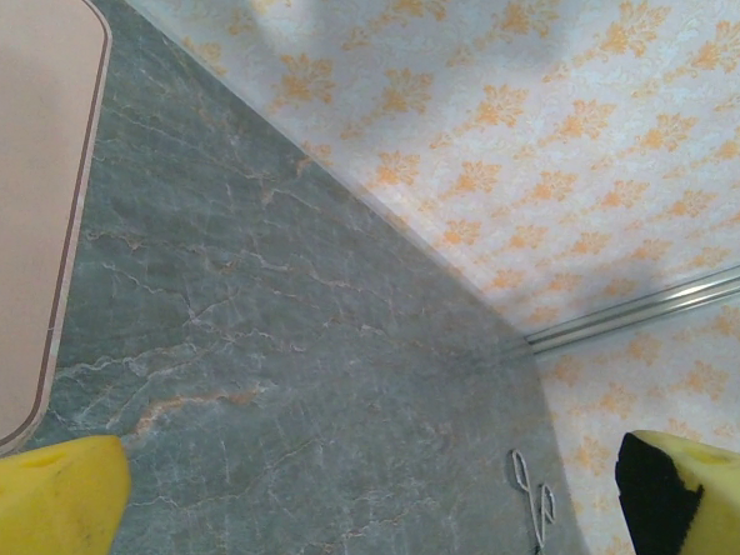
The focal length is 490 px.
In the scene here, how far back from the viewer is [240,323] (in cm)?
31.5

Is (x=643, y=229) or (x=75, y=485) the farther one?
(x=643, y=229)

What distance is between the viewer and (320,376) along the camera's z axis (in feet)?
1.180

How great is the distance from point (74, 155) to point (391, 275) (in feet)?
1.217

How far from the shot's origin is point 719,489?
0.069 metres

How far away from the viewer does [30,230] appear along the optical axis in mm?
144

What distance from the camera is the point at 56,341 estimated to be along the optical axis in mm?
139

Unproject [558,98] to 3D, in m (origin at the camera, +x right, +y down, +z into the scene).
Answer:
(0.182, -0.173, 0.474)

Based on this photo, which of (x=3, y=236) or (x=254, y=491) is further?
(x=254, y=491)

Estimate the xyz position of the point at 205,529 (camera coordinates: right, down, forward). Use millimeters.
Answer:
(-82, 126, 244)

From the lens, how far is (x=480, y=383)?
59.6 cm

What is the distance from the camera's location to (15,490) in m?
0.069

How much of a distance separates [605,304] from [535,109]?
44.4 cm

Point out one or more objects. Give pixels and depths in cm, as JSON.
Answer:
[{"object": "pink tin", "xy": [21, 200], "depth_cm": 14.5}, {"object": "wall", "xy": [534, 125], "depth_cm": 50.0}]

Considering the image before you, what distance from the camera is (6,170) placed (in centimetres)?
14.5

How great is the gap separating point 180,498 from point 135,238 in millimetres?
141

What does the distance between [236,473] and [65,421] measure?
96 mm

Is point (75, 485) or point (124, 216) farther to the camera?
point (124, 216)
